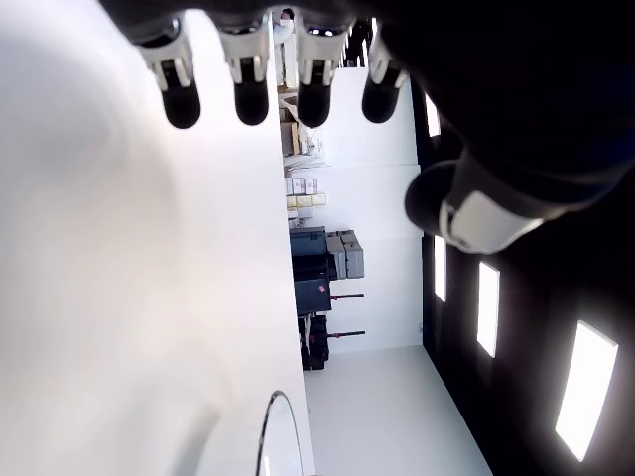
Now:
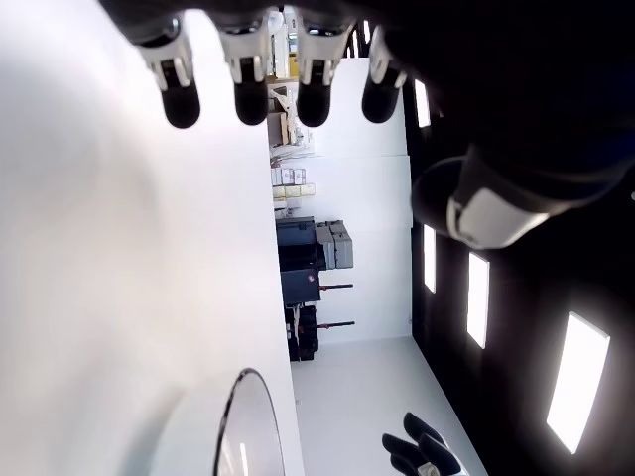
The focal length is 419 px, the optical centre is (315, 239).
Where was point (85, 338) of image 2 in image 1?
[137, 373]
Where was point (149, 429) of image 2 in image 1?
[188, 449]
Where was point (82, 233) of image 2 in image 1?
[131, 277]
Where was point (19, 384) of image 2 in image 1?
[83, 421]
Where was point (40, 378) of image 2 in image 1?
[100, 413]
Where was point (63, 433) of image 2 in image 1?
[120, 460]
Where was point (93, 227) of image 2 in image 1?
[140, 270]
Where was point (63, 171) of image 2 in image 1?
[113, 221]
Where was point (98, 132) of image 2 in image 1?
[141, 179]
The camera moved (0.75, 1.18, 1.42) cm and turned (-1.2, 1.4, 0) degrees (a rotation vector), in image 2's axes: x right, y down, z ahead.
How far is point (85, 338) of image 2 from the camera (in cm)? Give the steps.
Same point in image 1: (137, 373)
Lens distortion: too large to triangulate
Estimated depth: about 10.8 cm
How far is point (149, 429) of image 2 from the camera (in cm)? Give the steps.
Same point in image 1: (188, 449)
Lens distortion: too large to triangulate
Estimated depth: about 14.2 cm
